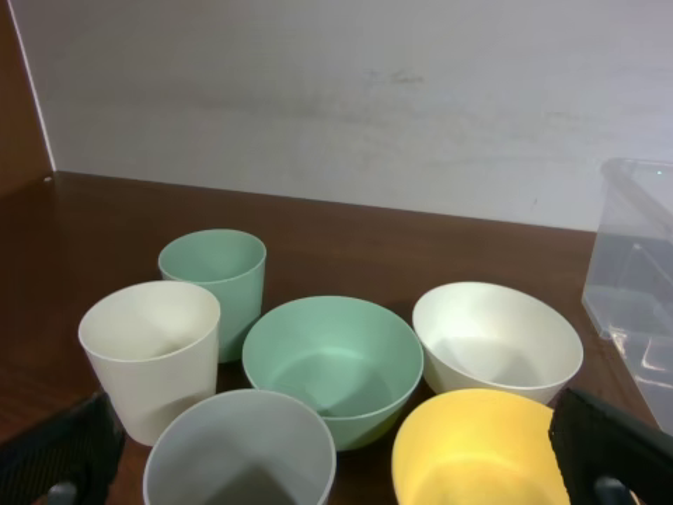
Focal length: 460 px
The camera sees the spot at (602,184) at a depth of 565 millimeters.
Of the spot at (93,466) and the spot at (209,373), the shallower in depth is the spot at (93,466).
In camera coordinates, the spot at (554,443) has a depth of 95 millimeters.
